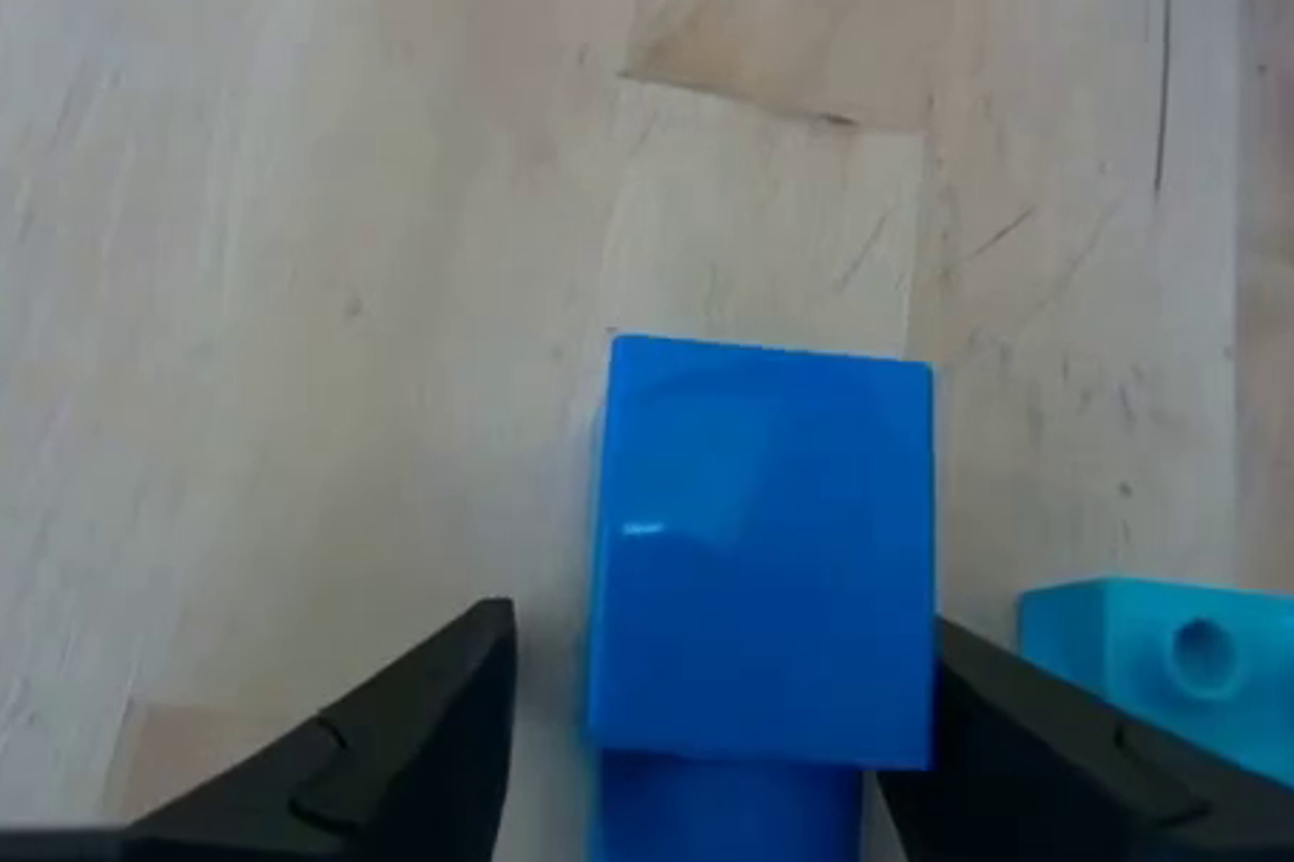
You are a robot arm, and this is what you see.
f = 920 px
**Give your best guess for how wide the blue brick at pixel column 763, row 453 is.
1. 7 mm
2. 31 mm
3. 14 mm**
2

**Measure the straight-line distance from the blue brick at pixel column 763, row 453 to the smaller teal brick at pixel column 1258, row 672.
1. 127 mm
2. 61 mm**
2

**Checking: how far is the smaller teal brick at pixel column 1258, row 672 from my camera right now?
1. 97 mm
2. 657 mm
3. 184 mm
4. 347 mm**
1

